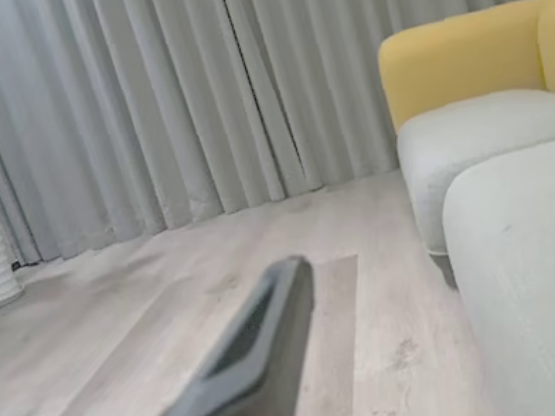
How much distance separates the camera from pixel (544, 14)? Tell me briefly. Close to 232 cm.
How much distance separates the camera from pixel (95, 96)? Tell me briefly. Close to 357 cm.
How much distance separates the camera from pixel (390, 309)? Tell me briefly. Close to 172 cm.
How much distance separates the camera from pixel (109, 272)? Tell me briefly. Close to 308 cm.
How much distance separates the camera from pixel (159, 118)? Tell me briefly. Close to 355 cm.
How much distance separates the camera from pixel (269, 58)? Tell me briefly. Close to 343 cm.
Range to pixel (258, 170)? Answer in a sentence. That's 354 cm.
